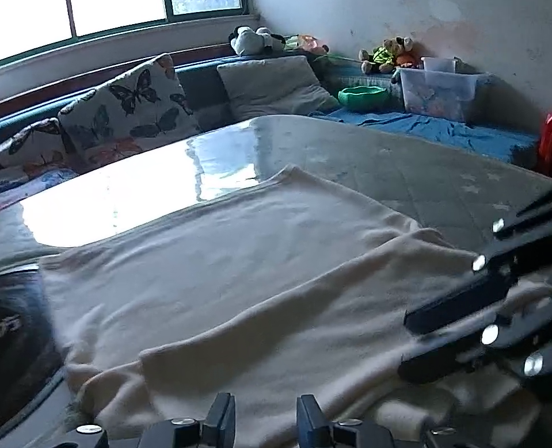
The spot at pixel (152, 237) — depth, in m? 0.366 meters
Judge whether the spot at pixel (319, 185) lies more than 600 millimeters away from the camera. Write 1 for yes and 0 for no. 0
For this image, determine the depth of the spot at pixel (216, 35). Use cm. 289.9 centimeters
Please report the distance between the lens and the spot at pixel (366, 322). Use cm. 22.2 centimeters
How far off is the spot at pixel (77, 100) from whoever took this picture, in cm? 169.5 centimeters
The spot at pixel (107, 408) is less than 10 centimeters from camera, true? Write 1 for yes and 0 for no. 0
